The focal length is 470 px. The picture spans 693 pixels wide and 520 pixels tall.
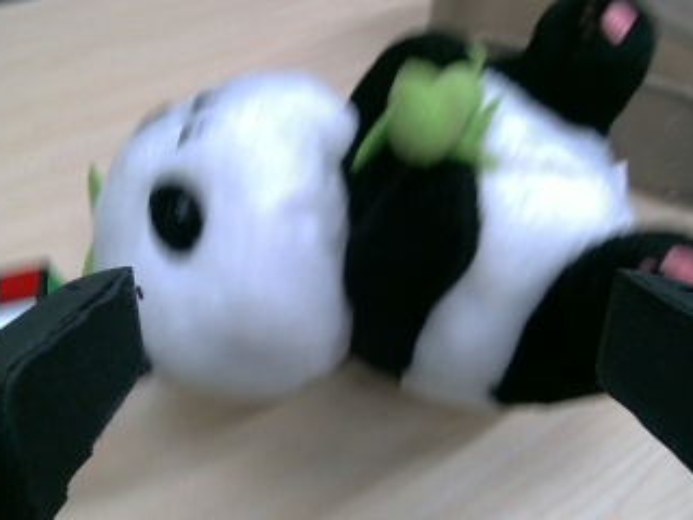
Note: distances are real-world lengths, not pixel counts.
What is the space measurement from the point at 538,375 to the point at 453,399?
1.22 inches

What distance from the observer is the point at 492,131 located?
16.0cm

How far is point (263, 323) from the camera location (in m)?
0.149

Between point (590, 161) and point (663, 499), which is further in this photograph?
point (663, 499)

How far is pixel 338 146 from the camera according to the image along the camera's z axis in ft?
0.541

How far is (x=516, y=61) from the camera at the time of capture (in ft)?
0.608

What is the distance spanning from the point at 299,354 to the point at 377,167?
6.7cm

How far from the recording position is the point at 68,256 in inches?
9.94

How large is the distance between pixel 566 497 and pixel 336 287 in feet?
0.457

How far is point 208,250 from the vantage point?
0.148 metres

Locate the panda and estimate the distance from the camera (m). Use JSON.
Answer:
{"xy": [302, 250], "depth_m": 0.150}

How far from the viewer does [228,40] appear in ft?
1.223

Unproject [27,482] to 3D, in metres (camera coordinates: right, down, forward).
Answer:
(-0.039, 0.027, 0.055)

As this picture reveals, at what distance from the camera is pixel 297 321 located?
0.502ft

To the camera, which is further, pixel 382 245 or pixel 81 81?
pixel 81 81

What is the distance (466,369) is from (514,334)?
1.9cm

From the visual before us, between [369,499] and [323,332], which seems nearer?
[323,332]

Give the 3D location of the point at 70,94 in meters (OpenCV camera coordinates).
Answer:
(-0.198, -0.119, 0.327)
